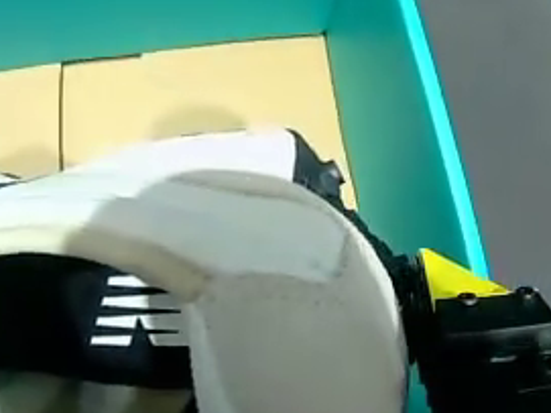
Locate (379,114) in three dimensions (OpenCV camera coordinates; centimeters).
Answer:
(5.8, -5.2, 23.5)

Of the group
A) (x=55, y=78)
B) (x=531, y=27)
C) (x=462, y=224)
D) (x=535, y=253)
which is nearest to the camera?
(x=462, y=224)

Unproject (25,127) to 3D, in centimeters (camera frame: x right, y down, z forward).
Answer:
(-19.3, -4.5, 28.6)

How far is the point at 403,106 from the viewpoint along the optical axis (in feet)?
0.662

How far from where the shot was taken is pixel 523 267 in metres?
0.316

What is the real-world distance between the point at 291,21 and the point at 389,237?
16.7cm

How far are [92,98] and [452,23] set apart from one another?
0.314 m

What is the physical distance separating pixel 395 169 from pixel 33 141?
255mm

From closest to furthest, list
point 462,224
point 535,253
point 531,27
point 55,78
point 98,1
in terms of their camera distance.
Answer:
point 462,224
point 98,1
point 55,78
point 535,253
point 531,27

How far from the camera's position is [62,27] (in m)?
0.251

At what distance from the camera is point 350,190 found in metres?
0.309

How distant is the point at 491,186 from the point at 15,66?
0.396 m

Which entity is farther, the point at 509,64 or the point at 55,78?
the point at 509,64

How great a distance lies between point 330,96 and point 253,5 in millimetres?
92

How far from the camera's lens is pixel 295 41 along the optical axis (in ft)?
1.035

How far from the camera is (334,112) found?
0.314 metres

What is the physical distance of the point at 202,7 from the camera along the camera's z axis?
258mm

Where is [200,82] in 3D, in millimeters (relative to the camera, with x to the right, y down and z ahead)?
(-57, -87, 304)

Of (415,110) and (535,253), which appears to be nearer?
(415,110)

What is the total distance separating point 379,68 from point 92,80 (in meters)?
0.211

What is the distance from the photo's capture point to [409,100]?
19.3cm

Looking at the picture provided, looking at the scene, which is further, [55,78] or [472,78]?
[472,78]

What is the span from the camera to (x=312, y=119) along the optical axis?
31.0cm
